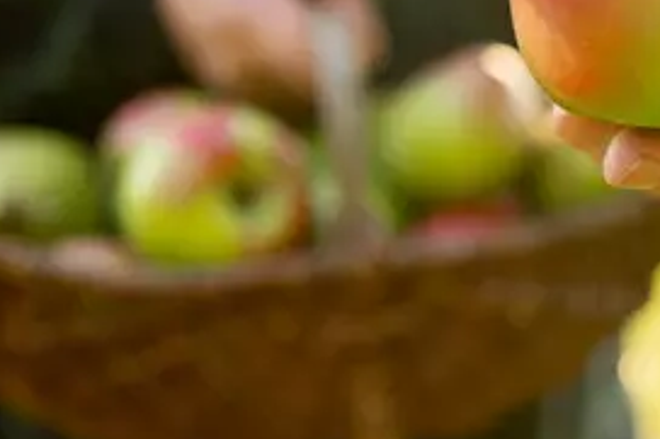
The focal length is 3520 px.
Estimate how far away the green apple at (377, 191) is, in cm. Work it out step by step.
Endpoints: (319, 141), (319, 238)
True size ≈ 4.1 cm
Size in pixels = 238 - 141 = 97 px
Distance = focal length · true size / size in pixels = 3520 · 4.1 / 97 = 148.8 cm
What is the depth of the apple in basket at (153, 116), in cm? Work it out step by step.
Endpoints: (101, 154), (197, 92)
True size ≈ 4.8 cm
Size in pixels = √((197 - 101)² + (154 - 92)²) = 114 px
Distance = focal length · true size / size in pixels = 3520 · 4.8 / 114 = 148.2 cm
